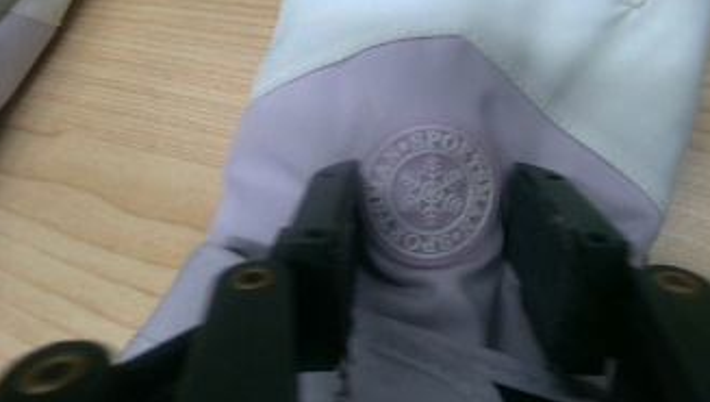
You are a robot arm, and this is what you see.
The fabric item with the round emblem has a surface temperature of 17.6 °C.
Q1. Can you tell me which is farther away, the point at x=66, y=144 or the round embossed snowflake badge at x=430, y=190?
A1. The point at x=66, y=144 is farther.

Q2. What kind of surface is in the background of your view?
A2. It is a light surface with a wood-grain pattern.

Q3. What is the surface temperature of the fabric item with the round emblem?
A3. Its surface temperature is 17.6 °C.

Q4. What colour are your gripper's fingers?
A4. They are black.

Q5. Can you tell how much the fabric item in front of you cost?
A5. No, I can't tell its price from the photo.

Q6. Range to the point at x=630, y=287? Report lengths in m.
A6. Depth: 0.064 metres.

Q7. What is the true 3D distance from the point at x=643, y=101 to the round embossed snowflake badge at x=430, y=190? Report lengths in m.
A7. Straight line: 0.045 metres.

